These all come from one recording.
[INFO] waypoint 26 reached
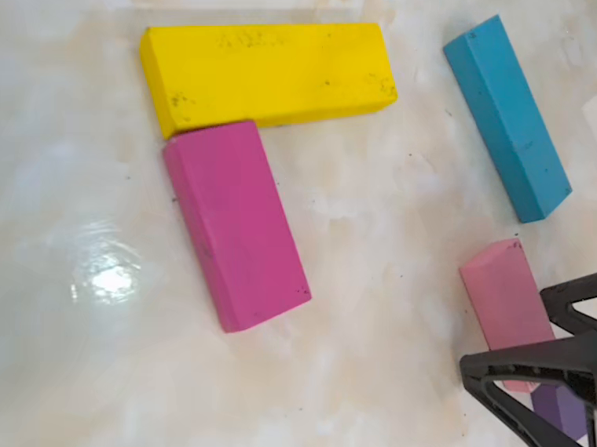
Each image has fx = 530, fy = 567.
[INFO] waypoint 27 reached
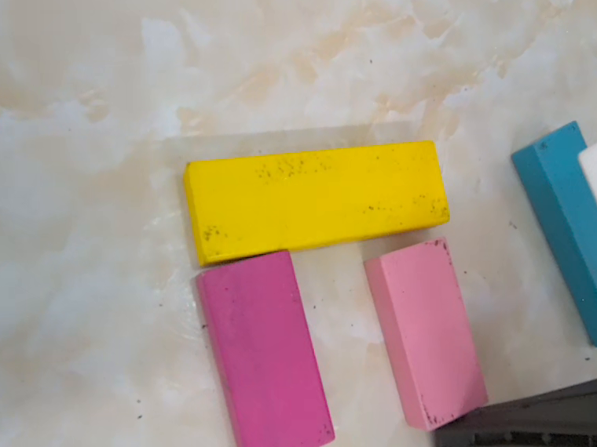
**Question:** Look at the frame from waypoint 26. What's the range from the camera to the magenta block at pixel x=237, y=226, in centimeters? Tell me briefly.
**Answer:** About 16.6 cm from the camera.

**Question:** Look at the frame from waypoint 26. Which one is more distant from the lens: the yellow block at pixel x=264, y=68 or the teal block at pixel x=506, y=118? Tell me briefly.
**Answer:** The teal block is the farther one.

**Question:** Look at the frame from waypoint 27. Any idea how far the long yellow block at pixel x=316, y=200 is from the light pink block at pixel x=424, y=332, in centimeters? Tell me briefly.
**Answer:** It comes to 5.7 cm.

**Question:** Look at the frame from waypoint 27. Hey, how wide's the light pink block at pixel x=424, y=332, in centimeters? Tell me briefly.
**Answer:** Just about 3.1 cm.

